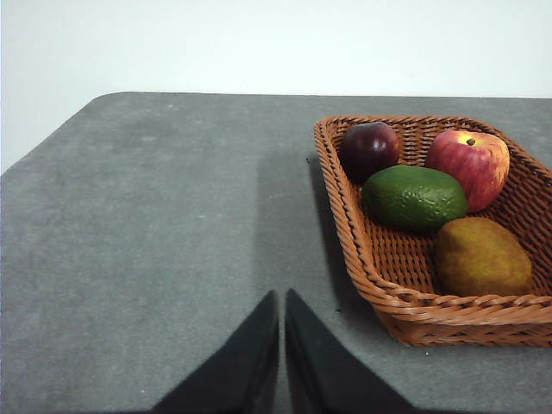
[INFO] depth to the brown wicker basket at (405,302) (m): 0.216
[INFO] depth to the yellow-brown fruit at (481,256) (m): 0.261
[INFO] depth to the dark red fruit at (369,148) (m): 0.385
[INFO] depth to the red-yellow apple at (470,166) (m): 0.337
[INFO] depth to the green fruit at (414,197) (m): 0.316
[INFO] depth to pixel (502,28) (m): 0.654
